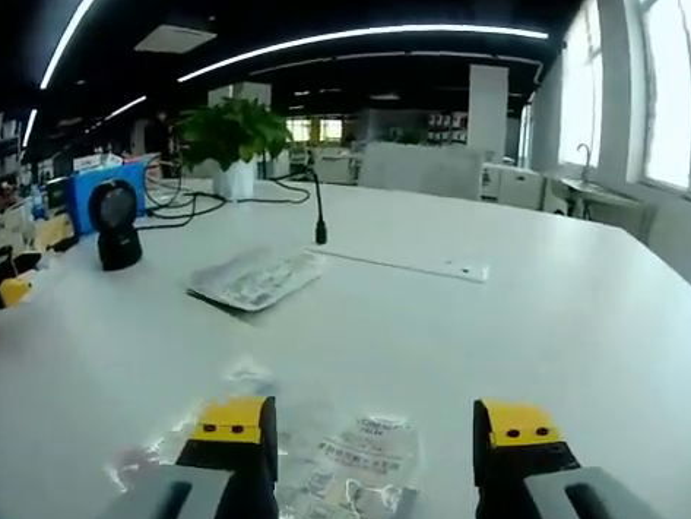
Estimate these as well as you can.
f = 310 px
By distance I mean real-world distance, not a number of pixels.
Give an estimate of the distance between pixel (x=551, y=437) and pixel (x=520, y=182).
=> 9.3 ft
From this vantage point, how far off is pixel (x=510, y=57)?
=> 11.8 ft
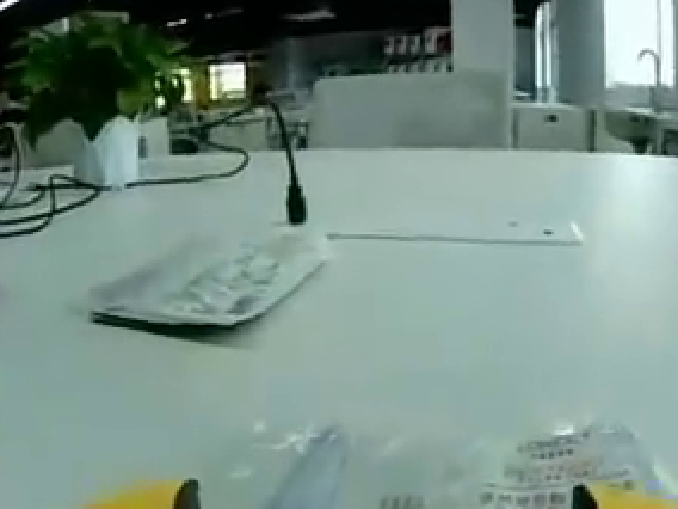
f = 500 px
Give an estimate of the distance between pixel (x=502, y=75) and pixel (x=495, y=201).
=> 2.0 ft
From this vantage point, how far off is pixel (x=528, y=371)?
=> 0.7 ft
